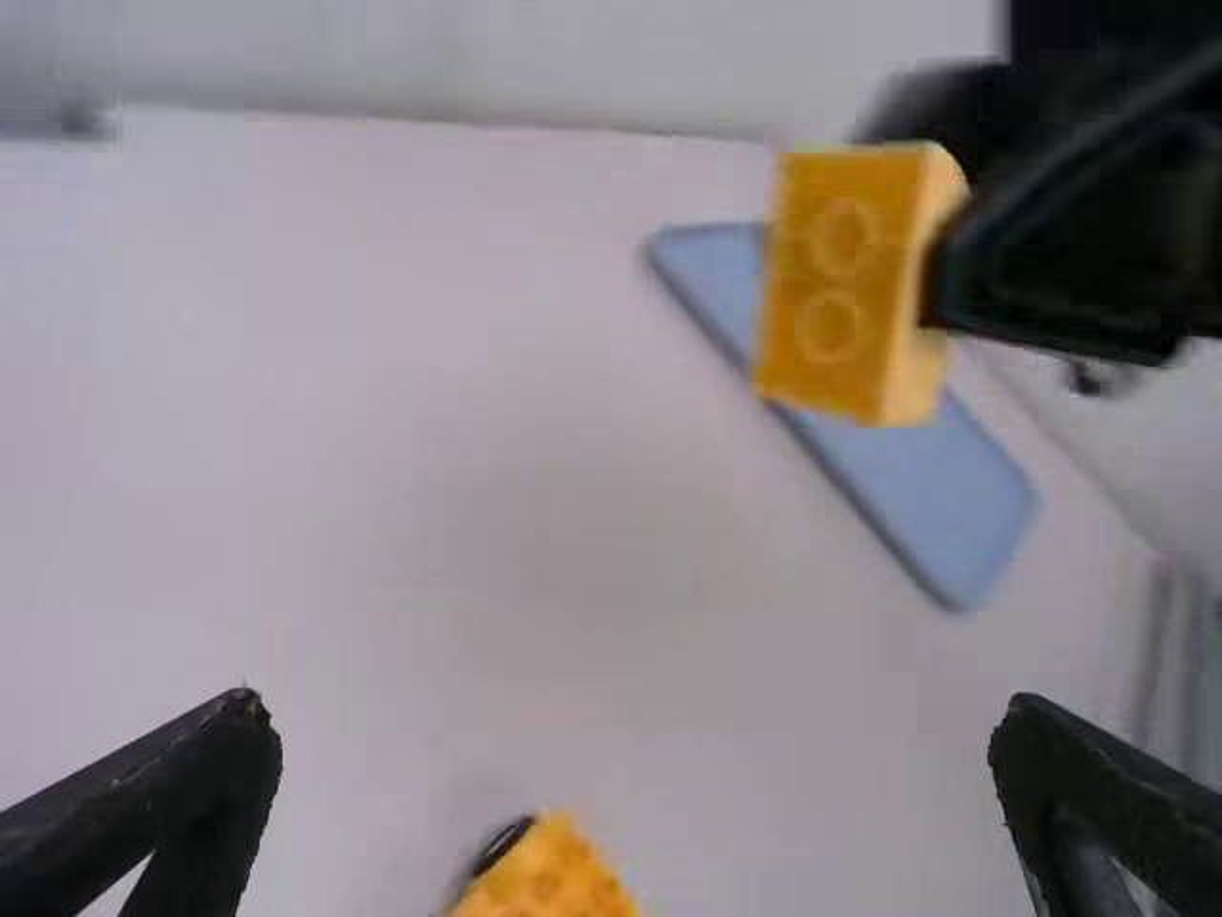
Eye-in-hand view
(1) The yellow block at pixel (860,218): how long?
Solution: About 0.045 metres.
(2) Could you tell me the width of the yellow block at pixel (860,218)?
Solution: Close to 0.028 metres.
